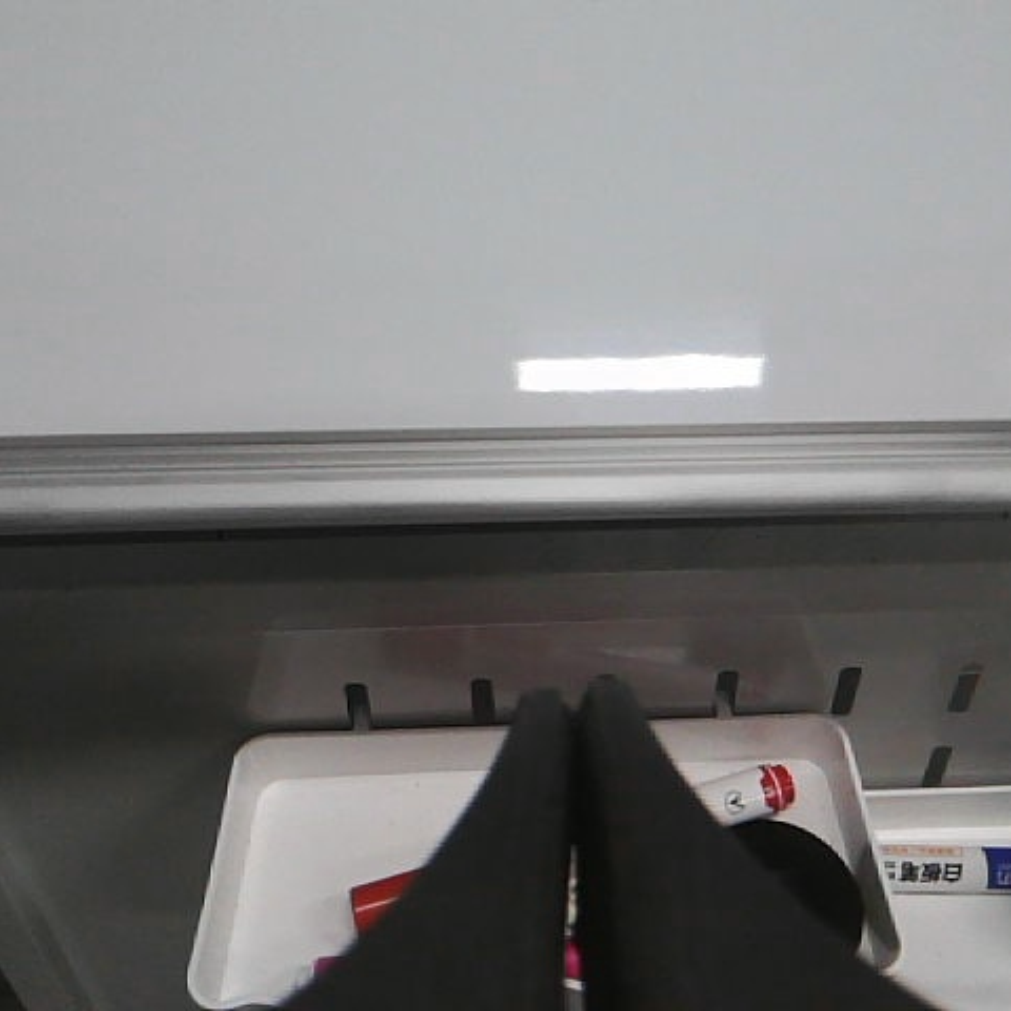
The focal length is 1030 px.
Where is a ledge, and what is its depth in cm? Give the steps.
Pixel: (571, 474)
Edges: (569, 433), (571, 519)
Span in the image = sqrt((571 - 569)^2 + (519 - 433)^2) = 86 px
Real span ≈ 1.9 cm
Depth = focal length * real span / span in the image = 1030 * 1.9 / 86 = 22.8 cm
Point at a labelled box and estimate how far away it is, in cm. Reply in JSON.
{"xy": [974, 870], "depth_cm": 37.1}
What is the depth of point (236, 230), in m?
0.224
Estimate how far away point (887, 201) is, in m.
0.229
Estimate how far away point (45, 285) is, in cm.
22.3
